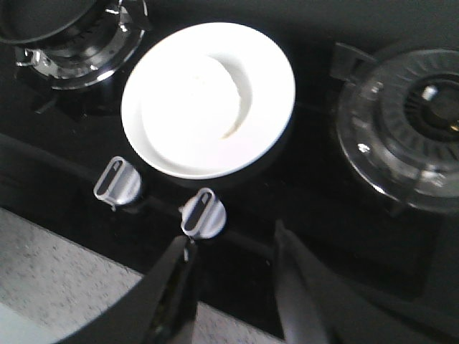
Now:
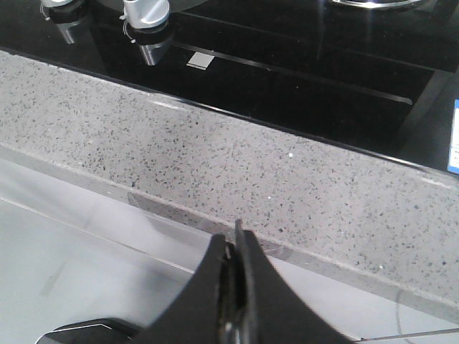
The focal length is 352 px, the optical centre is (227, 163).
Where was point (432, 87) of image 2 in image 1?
out of view
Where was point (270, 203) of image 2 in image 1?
out of view
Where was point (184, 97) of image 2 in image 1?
[244, 319]
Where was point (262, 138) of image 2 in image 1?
out of view
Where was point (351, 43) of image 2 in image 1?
[414, 261]
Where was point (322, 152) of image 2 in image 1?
out of view
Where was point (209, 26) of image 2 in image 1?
[265, 227]
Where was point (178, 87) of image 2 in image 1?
[237, 305]
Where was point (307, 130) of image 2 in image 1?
out of view
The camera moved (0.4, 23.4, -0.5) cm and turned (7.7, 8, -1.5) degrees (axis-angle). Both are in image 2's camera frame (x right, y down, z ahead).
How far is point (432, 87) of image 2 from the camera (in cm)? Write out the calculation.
Match in image 1: out of view, so can't triangulate
Depth by eye ≈ 28.6 cm
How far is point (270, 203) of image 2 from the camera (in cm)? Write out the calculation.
Match in image 1: out of view, so can't triangulate
Depth by eye ≈ 25.2 cm
